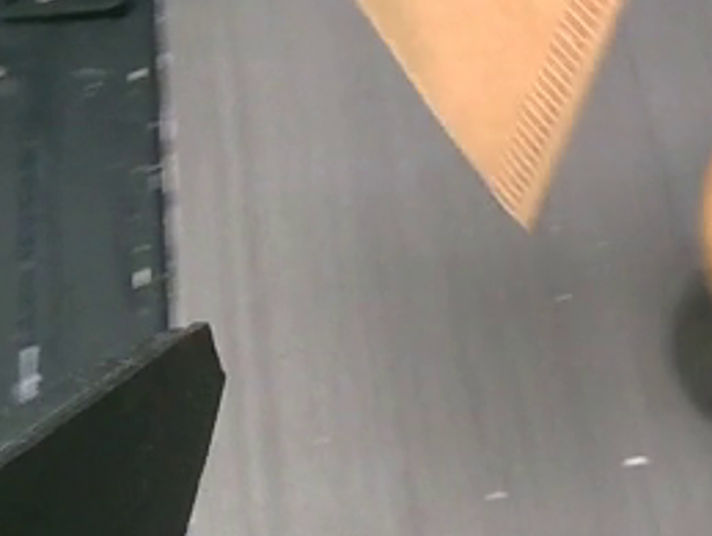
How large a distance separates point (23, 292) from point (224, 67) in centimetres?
14.1

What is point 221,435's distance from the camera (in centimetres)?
47.2

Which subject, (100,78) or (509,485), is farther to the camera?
(100,78)

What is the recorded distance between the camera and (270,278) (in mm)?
497

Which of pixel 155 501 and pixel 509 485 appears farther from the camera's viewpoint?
pixel 509 485

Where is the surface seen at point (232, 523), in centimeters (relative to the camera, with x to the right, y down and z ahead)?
(-4.9, 10.5, 45.9)

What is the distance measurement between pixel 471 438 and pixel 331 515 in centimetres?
6.6

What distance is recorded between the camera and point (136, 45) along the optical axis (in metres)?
0.545

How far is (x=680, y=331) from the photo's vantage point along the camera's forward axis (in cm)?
47.5

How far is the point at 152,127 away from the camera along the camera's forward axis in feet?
1.731

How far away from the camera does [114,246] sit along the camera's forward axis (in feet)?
1.662

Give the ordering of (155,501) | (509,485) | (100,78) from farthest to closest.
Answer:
(100,78) → (509,485) → (155,501)

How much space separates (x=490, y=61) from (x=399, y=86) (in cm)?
37.3

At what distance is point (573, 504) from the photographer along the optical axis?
451mm

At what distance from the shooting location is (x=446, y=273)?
1.617ft

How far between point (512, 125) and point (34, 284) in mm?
379

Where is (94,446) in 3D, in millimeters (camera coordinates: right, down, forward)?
(-27, 19, 118)

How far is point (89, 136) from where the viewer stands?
1.732 feet

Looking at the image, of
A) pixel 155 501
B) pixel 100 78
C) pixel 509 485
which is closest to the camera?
pixel 155 501

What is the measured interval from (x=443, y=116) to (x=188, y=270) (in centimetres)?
33.7

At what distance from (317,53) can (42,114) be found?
13.1 cm

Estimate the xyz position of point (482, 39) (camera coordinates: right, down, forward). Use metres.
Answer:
(0.019, -0.035, 0.163)
